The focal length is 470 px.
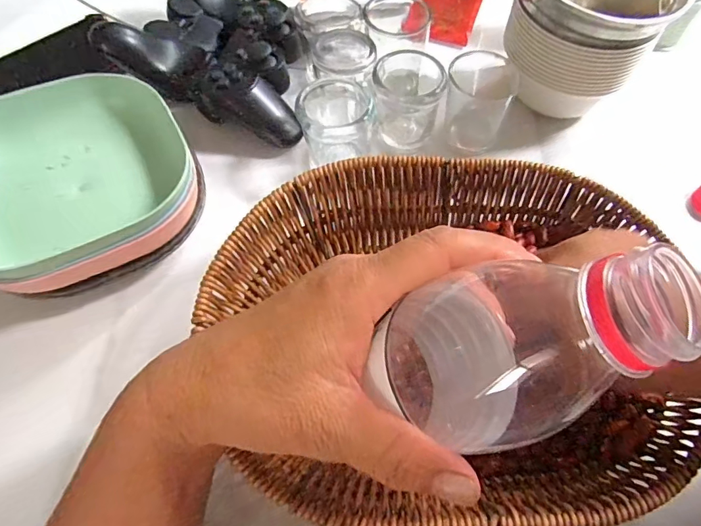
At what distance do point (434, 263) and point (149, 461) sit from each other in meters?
0.123

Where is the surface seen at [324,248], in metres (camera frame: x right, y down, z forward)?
(-0.016, -0.011, 0.323)

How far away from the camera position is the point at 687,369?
18.0 cm

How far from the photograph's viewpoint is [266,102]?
0.370 meters

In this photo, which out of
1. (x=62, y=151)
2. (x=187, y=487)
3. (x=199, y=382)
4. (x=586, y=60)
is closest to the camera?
(x=199, y=382)

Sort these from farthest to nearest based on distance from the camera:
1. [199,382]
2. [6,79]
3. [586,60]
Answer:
[6,79], [586,60], [199,382]

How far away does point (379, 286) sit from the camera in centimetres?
16.7

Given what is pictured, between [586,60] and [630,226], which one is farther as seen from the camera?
[586,60]

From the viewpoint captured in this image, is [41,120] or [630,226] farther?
[41,120]

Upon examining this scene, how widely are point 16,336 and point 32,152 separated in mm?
122

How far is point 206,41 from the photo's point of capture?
41.0 cm

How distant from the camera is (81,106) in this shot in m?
0.358

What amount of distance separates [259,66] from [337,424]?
0.991ft

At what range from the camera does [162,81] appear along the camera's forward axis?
1.257ft

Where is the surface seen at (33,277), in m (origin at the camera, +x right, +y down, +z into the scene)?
(-0.174, 0.006, 0.286)

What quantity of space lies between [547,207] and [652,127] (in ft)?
1.708

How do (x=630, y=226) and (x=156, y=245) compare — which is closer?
(x=630, y=226)

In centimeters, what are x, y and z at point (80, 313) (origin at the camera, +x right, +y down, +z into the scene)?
(-17.1, 3.1, 32.7)

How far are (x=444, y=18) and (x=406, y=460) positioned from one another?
0.467 metres

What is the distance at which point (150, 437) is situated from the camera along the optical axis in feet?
0.583

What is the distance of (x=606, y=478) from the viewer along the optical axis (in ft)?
0.737

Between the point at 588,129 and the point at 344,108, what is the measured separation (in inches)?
22.74

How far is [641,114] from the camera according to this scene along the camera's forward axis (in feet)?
2.249
